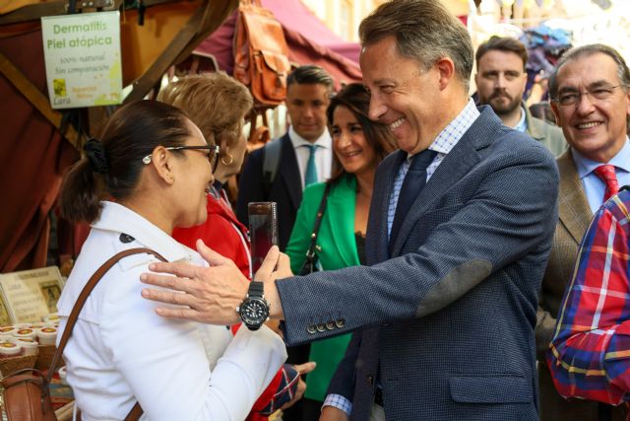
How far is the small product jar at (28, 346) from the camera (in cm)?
302.3
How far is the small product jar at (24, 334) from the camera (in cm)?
317.6
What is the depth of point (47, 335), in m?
3.12
